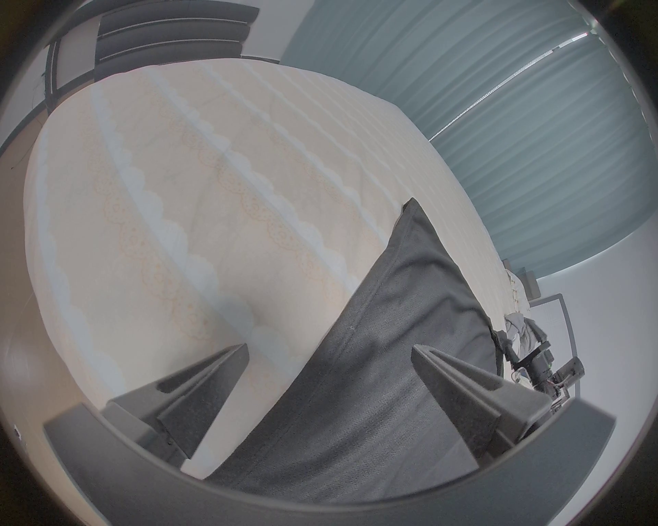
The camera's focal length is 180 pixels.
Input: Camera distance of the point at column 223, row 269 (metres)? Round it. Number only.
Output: 0.09
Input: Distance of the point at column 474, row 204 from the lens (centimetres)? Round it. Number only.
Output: 120
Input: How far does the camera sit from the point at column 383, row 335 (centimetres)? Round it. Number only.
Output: 14
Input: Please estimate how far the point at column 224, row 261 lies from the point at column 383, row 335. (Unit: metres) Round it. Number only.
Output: 0.13
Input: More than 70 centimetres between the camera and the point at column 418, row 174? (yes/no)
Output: no
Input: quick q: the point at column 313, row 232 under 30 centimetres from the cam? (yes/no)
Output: yes
